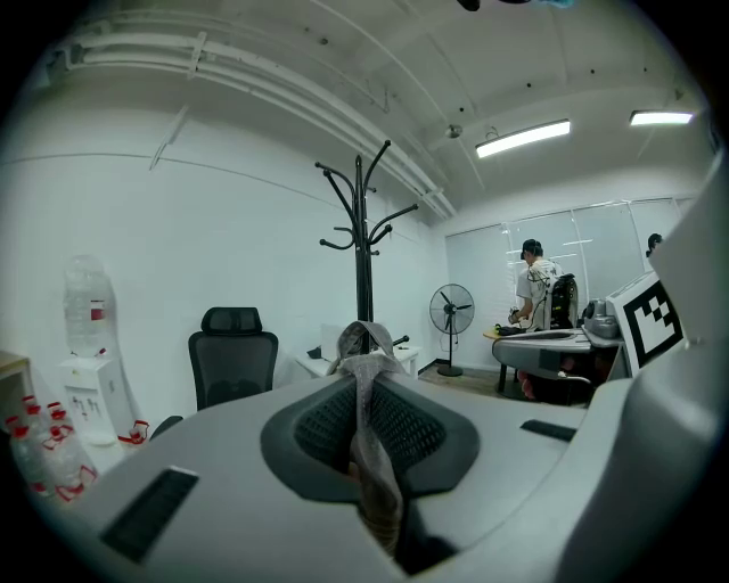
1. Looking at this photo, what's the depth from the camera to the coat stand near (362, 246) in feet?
1.8 feet.
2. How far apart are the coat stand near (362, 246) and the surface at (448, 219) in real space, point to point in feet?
10.6 feet.
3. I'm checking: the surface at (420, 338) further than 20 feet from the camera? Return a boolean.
False
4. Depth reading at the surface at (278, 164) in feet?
4.2 feet.
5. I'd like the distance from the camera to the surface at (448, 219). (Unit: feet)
9.9 feet.
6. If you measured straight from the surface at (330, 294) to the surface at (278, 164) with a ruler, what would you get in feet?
4.3 feet.
